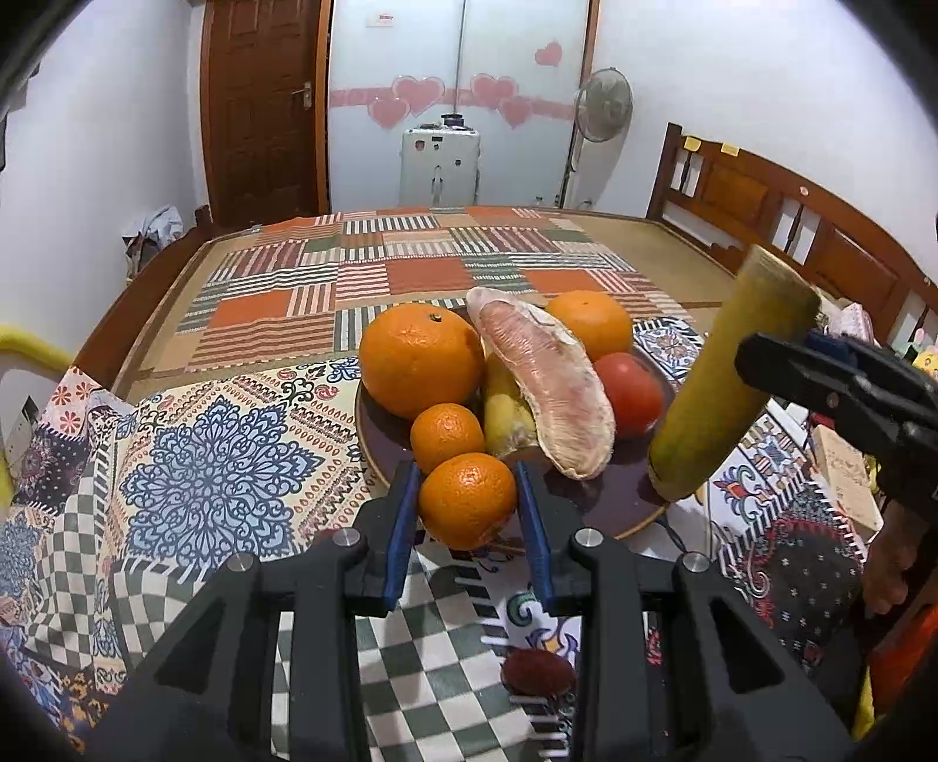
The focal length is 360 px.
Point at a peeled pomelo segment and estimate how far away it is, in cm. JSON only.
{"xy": [546, 381], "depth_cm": 16.2}
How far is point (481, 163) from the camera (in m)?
1.826
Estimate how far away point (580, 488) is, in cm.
17.1
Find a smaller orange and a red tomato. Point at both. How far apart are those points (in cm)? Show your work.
Smaller orange: at (447, 437), depth ≈ 15.2 cm
Red tomato: at (631, 393), depth ≈ 17.1 cm
Difference across the image ≈ 9.3 cm
Depth difference = 17.1 - 15.2 = 1.9 cm
Distance = sqrt(difference across the image^2 + depth difference^2) = sqrt(9.3^2 + 1.9^2) = 9.5 cm
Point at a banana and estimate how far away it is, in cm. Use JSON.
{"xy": [507, 417], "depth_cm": 16.2}
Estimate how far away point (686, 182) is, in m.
1.218
